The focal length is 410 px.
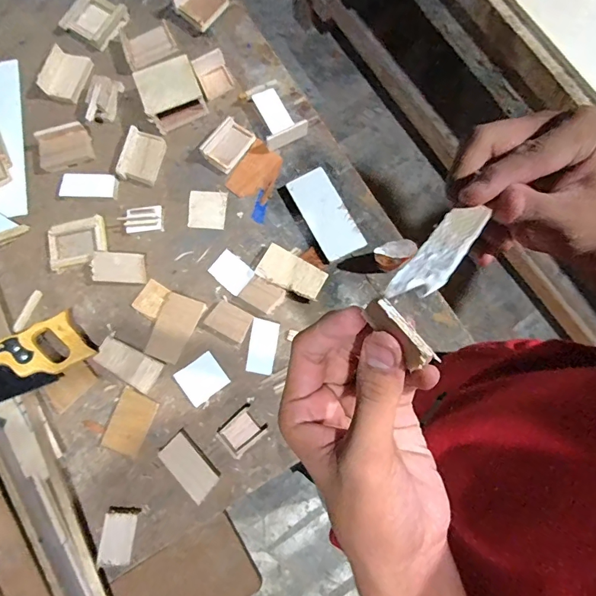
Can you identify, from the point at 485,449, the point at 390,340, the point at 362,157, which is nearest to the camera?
the point at 390,340

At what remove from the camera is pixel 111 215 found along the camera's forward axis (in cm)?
76.2

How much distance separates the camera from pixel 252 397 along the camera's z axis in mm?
685

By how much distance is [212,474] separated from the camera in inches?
25.66

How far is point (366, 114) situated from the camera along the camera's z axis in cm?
169.8

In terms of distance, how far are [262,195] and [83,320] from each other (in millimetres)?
386

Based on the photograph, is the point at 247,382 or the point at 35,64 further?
the point at 35,64

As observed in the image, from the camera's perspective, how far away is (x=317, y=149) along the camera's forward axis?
759 mm

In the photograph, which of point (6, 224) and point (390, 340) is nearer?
point (390, 340)

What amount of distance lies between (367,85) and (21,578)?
5.903 feet

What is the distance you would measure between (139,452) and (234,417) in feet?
0.54

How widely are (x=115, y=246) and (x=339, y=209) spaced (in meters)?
0.40

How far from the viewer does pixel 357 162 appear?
1602 millimetres

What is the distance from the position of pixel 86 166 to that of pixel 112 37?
10.81 inches

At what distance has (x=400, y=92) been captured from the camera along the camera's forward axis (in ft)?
4.56

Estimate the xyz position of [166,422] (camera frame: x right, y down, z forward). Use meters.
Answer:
(-0.218, 0.208, 0.684)

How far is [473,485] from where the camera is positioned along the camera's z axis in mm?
312

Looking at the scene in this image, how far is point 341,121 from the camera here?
1730mm

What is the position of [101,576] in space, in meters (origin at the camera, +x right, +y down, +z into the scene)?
(-0.305, 0.432, 0.638)

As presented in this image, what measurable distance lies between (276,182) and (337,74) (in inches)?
48.45

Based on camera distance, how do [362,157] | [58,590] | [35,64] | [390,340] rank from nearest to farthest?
[390,340]
[58,590]
[35,64]
[362,157]

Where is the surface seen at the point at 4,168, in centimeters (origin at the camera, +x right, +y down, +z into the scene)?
(-54.6, -24.1, 76.3)
